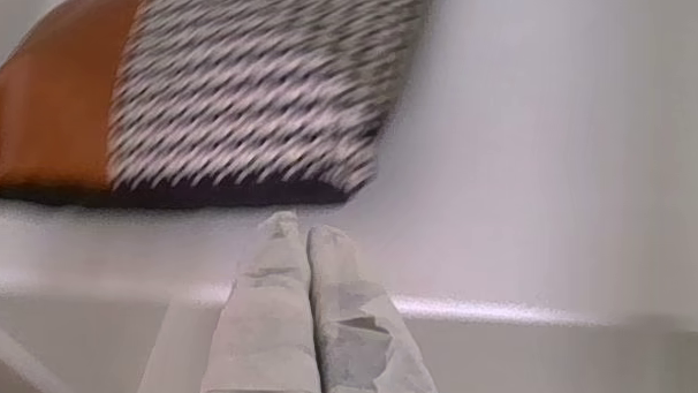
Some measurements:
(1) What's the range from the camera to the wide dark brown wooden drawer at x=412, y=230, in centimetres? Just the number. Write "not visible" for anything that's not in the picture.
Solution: not visible
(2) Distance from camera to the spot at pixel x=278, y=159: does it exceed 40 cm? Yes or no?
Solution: yes
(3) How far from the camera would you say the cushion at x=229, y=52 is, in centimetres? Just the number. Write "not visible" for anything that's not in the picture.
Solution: 57.6
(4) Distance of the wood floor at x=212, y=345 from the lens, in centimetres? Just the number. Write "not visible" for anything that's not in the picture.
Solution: not visible
